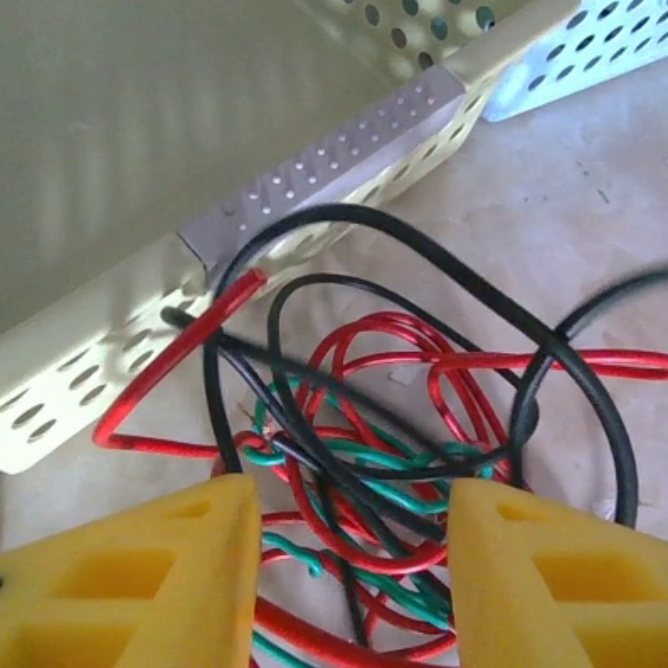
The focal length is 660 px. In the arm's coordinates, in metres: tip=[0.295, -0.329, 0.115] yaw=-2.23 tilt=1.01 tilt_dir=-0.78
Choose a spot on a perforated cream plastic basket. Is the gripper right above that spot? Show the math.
Perforated cream plastic basket: at (84, 54)
Where the gripper would land: (283, 583)
Error right in the image: about -0.088 m
Error up in the image: about 0.179 m
Image right, in the arm's axes = (cos(yaw), sin(yaw)) = (cos(-2.23), sin(-2.23)) = (-0.612, -0.790)
Image up, in the arm's axes = (-sin(yaw), cos(yaw)) = (0.790, -0.612)
Move = error right * image right + error up * image up = -0.088 * (-0.612, -0.790) + 0.179 * (0.790, -0.612) = (0.195, -0.040) m
New position = tip + move = (0.295, -0.329) + (0.195, -0.040) = (0.490, -0.369) m
Length of the move = sqrt(0.195^2 + (-0.040)^2) = 0.199 m
Lined up (within 0.02 m)? 0.199 >= 0.02, so no
